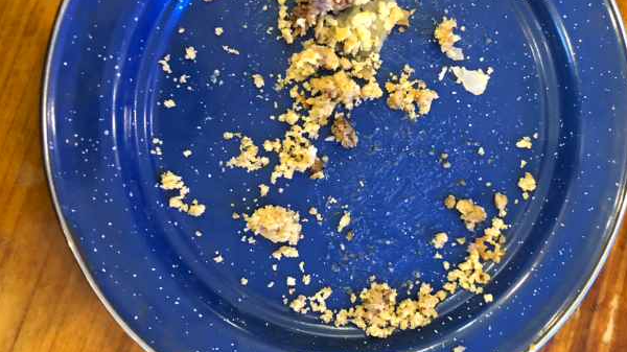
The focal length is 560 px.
> Please, the length of the golden brown crumb located at x=275, y=224?
Roughly 2.5 centimetres at its longest.
> I'm curious how wide the golden brown crumb located at x=275, y=224 is.
About 1.5 centimetres.
> How far away does the golden brown crumb located at x=275, y=224 sit from the point where this was shot?
Its depth is about 24.3 centimetres.
